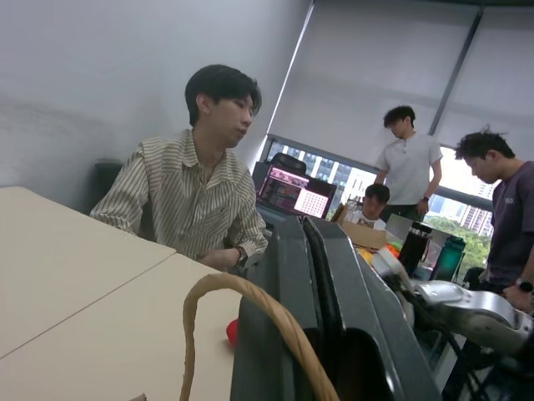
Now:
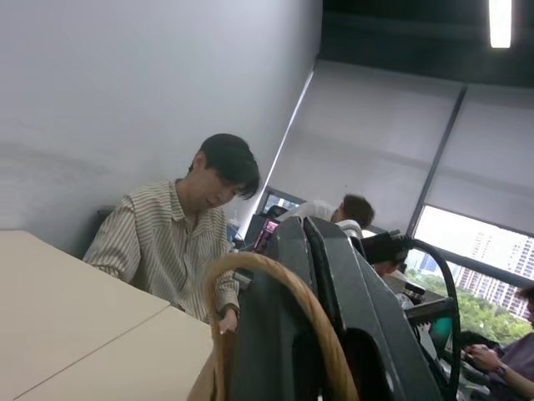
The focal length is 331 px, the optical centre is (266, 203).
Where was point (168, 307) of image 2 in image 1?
[173, 254]
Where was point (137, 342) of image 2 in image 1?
[142, 289]
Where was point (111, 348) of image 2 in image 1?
[116, 296]
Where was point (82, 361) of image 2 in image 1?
[87, 309]
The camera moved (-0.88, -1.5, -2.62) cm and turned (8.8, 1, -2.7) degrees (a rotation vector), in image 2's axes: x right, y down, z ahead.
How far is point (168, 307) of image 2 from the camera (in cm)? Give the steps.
Match in image 1: (173, 254)
Lens distortion: small
Without the rotation = (173, 254) rotated by (-8.8, -1, 2.7) degrees = (160, 303)
Disparity in x = 160 − 168 = -8 px, too small to triangulate
Depth ≈ 70.6 cm
